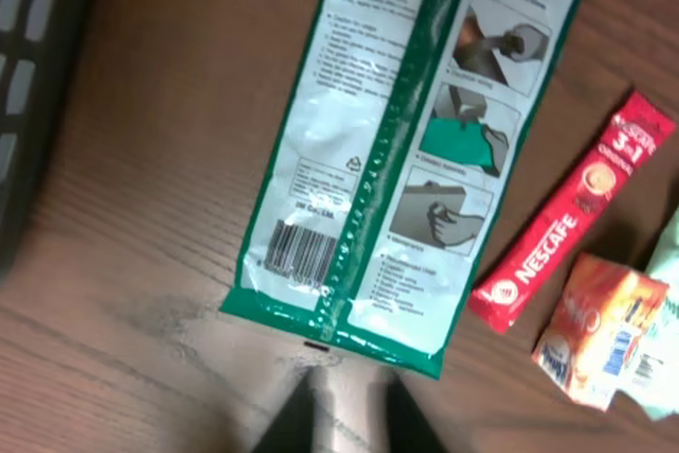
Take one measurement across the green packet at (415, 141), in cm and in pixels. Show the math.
Real size ≈ 12.9 cm
Endpoints: (289, 101), (509, 171)
Size in the image = √((509 − 289)² + (171 − 101)²) = 231 px
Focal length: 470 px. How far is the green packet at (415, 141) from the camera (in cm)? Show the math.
Distance = focal length × real size / size in the image = 470 × 12.9 / 231 = 26.2 cm
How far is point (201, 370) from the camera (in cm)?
29.7
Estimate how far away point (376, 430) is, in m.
0.30
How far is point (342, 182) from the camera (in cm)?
26.4
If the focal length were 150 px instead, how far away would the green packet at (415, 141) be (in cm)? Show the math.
Distance = focal length × real size / size in the image = 150 × 12.9 / 231 = 8.4 cm
